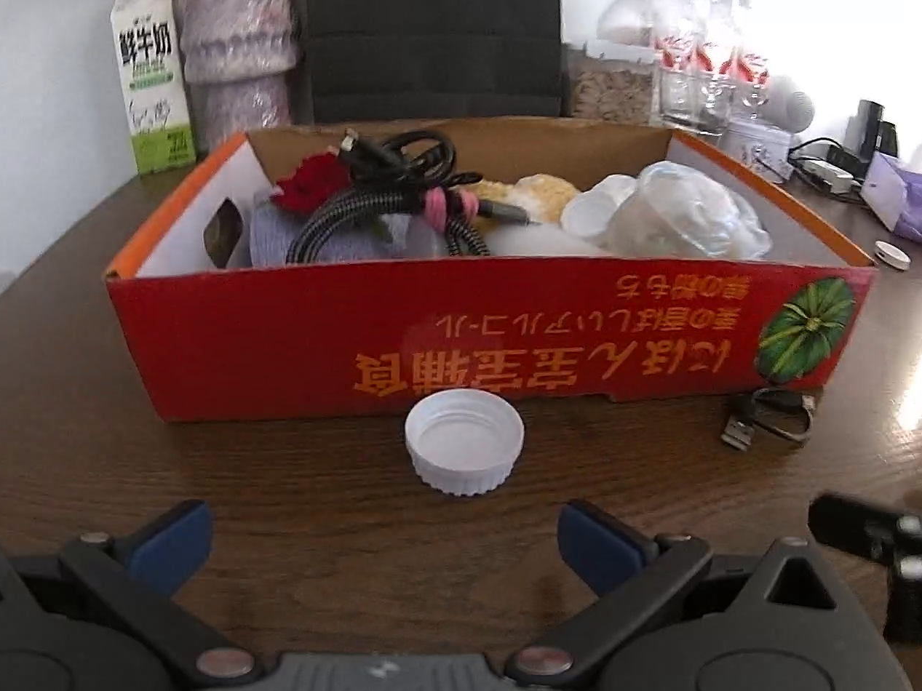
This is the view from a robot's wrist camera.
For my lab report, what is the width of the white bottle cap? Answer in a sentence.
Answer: To grasp the white bottle cap, the gripper must open about 41 mm.
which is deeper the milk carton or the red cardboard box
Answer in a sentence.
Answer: Between the milk carton and the red cardboard box, the one lying at greater depth is the milk carton.
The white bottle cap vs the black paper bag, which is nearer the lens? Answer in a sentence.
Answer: Of the black paper bag and the white bottle cap, the one nearer the lens is the white bottle cap.
